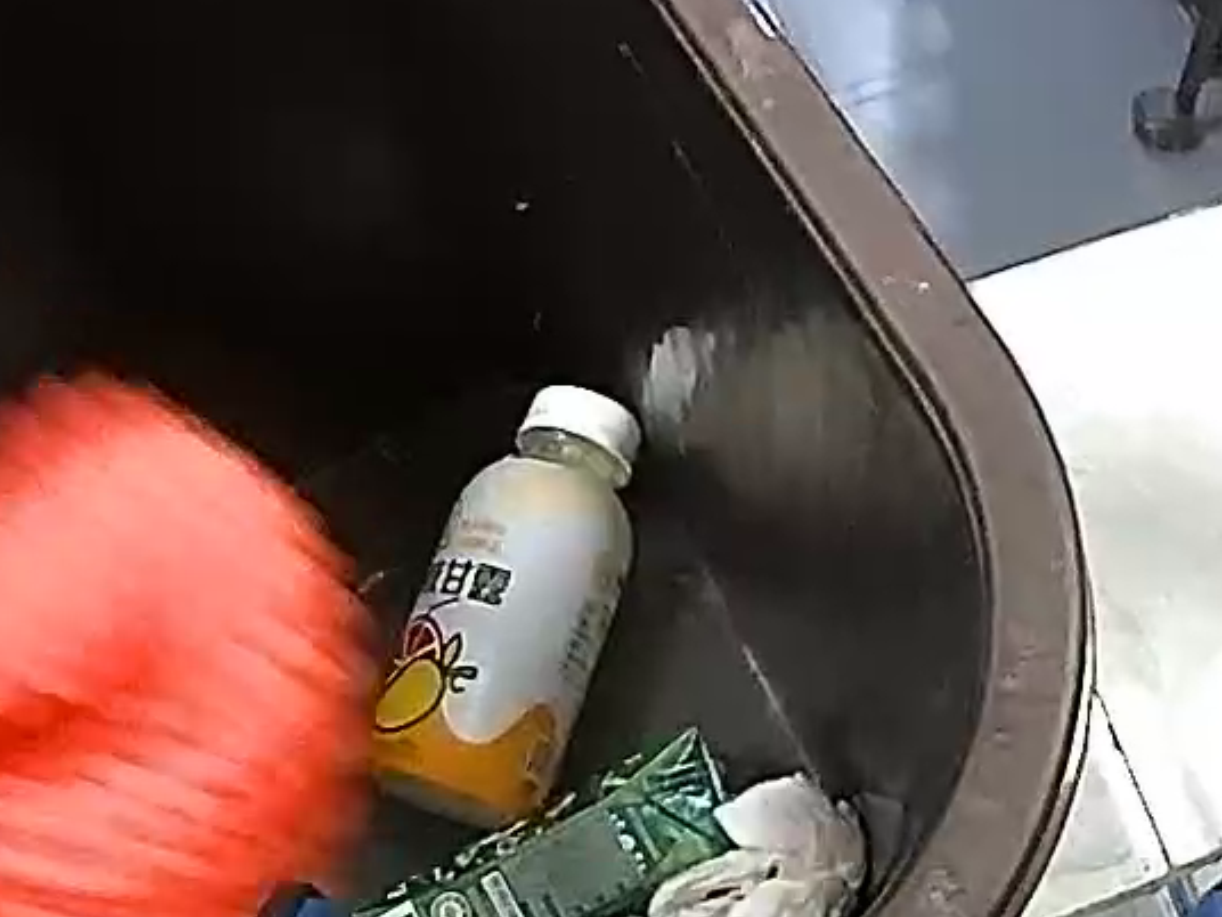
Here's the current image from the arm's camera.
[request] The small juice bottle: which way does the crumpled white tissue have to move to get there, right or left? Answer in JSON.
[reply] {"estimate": "left"}
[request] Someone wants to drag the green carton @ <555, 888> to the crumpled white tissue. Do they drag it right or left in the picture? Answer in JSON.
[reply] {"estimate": "right"}
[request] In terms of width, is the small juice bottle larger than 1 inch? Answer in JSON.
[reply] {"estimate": true}
